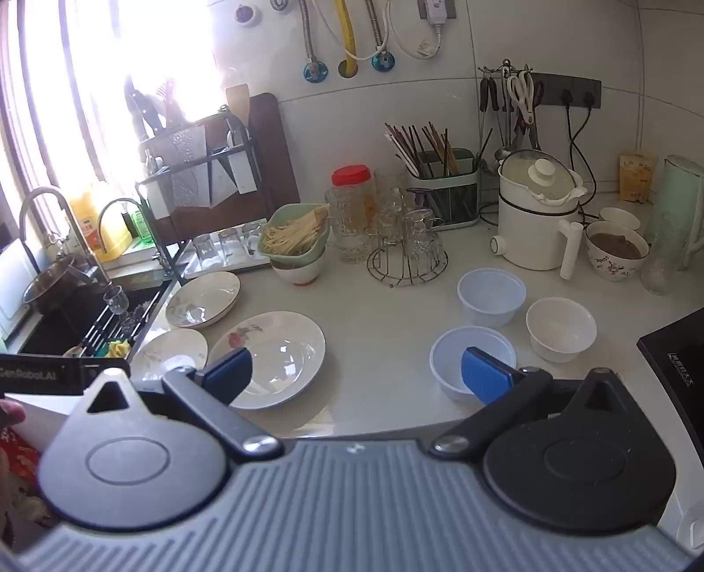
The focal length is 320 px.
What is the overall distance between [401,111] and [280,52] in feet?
1.058

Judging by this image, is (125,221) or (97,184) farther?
(125,221)

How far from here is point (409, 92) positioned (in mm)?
688

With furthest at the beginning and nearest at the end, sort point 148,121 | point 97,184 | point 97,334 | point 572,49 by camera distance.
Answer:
point 97,184 > point 97,334 > point 572,49 > point 148,121

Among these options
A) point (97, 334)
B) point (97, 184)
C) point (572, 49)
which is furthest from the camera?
point (97, 184)

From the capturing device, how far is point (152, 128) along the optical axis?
0.536 meters

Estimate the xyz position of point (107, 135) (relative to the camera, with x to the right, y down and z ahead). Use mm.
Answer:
(-818, -440, 764)

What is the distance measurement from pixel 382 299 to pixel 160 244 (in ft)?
1.780

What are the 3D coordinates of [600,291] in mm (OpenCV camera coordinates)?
(477, 42, 506)

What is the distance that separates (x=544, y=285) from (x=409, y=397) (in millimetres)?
348

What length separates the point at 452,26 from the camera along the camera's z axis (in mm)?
588

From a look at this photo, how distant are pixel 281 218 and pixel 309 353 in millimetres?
315

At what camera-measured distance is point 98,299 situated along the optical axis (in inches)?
32.89

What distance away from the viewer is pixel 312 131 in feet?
2.407

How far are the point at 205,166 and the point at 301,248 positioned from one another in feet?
0.926

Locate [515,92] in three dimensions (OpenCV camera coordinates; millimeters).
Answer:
(342, -383, 566)

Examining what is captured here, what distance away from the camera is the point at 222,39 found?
58.6 cm

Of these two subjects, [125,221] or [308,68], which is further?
[125,221]

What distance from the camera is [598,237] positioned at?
1.837 feet

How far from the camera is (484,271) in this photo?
553 mm

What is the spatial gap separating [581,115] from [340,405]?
95.7 centimetres

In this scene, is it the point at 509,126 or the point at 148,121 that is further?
the point at 509,126

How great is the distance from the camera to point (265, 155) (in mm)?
700
